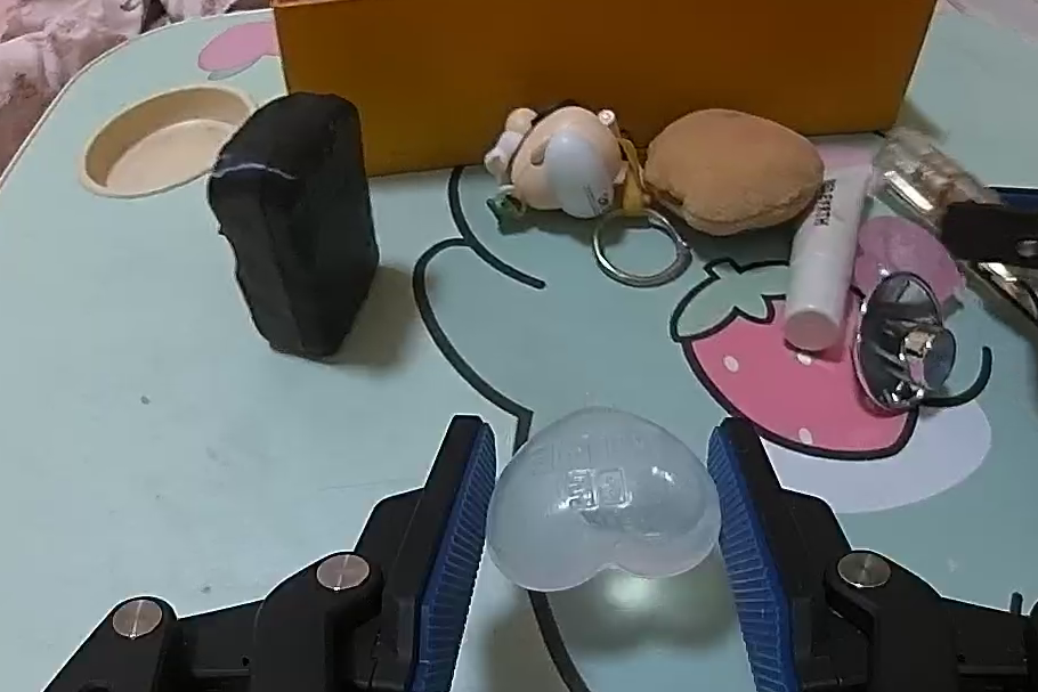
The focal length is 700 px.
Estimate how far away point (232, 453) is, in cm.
14.9
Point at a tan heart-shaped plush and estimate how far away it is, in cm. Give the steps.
Location: (729, 172)
Edges: (648, 149), (811, 199)
Apparent size = √((811 - 648)² + (199 - 149)²) = 170 px
Real size ≈ 5.2 cm
Distance = focal length · real size / apparent size = 700 · 5.2 / 170 = 21.4 cm
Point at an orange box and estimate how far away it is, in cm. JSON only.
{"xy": [444, 8], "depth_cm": 19.3}
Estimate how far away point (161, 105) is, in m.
0.261
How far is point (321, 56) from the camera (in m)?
0.193
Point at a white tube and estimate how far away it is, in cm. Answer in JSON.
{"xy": [825, 239], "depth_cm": 19.8}
